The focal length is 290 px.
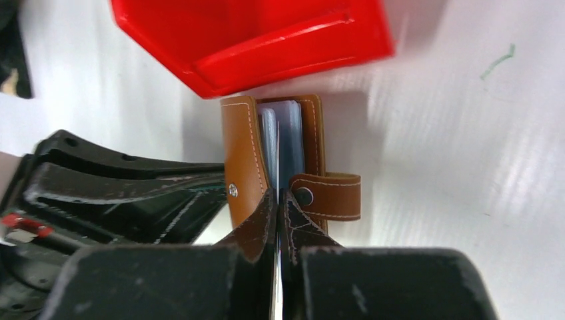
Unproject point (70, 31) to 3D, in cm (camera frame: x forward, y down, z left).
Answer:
(31.5, -14.3, 23.2)

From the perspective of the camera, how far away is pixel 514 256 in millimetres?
139

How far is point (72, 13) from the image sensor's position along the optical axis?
305 millimetres

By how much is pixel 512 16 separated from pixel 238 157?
0.462ft

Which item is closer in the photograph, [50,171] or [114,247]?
[114,247]

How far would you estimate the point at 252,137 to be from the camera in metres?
0.15

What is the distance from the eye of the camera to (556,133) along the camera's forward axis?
12.2 cm

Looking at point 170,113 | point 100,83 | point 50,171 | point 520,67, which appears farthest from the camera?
point 100,83

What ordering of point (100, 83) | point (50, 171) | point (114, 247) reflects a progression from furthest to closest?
1. point (100, 83)
2. point (50, 171)
3. point (114, 247)

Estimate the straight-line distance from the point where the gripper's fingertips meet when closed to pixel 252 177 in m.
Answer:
0.02

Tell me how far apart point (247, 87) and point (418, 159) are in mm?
104

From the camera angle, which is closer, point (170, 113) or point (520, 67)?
point (520, 67)

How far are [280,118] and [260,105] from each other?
1.5 cm

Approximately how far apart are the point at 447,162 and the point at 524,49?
0.188ft

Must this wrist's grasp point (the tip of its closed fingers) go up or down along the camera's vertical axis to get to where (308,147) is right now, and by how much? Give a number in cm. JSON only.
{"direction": "up", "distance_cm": 2.4}

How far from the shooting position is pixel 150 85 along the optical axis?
26.1 cm

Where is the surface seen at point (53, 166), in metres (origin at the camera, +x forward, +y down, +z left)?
(0.148, 0.003, 0.118)

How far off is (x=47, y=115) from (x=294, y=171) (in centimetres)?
40.9

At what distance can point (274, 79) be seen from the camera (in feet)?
0.52

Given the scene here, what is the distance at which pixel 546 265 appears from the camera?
0.437ft

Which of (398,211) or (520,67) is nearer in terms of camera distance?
(520,67)

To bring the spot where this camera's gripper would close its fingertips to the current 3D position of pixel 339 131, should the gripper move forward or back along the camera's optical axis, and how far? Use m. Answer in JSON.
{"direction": "forward", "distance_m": 0.024}

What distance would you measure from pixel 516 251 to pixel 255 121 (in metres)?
0.14

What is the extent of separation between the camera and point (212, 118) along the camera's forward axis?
228 mm

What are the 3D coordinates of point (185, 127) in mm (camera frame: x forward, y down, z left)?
(247, -29, 82)

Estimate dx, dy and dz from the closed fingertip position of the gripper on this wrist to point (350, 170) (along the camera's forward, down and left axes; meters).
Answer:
(0.026, -0.011, -0.044)

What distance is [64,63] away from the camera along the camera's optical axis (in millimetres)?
336
